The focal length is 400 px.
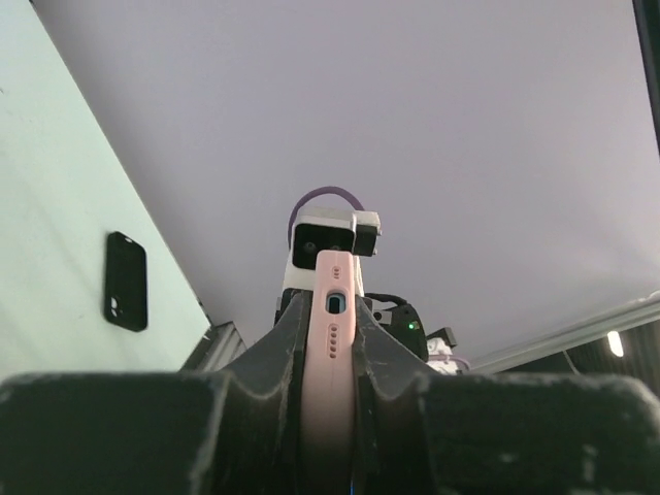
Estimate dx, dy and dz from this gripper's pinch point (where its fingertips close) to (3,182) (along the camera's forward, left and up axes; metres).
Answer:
(0.317, 0.384, 0.098)

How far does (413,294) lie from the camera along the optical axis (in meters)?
0.853

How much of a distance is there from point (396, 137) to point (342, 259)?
672mm

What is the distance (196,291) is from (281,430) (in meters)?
0.849

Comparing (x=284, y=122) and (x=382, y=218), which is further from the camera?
(x=382, y=218)

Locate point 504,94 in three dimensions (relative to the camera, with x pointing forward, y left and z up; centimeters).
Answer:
(72.8, -31.2, 28.5)

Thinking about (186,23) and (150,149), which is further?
(150,149)

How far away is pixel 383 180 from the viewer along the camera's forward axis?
2.563 ft

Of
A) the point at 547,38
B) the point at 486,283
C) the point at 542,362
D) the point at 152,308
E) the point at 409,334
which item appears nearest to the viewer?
the point at 409,334

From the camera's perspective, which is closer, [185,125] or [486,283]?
[185,125]

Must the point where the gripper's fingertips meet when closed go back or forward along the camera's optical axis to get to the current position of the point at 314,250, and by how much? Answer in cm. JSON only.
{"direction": "forward", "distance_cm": 14.1}

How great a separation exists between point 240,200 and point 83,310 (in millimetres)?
367

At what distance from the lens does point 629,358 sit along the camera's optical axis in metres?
3.546

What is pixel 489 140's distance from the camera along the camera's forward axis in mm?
753

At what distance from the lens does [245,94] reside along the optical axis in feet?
2.424

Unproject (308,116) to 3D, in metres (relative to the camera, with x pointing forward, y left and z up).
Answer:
(0.748, 0.046, 0.251)

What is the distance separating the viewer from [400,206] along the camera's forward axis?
31.36 inches

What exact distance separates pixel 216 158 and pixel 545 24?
0.637 meters

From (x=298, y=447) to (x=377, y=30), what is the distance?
755 mm

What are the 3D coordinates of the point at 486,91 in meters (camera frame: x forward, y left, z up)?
(0.727, -0.277, 0.290)

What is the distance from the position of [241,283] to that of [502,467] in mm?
851

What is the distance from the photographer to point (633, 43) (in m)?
0.699

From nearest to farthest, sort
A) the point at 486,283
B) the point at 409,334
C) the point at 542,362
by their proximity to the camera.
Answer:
1. the point at 409,334
2. the point at 486,283
3. the point at 542,362

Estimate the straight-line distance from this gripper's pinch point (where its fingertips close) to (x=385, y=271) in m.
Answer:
0.699

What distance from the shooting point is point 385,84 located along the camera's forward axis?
0.727m

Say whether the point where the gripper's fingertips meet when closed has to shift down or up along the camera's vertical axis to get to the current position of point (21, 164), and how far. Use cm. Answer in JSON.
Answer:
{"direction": "up", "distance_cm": 12.6}

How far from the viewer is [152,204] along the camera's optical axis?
80.5cm
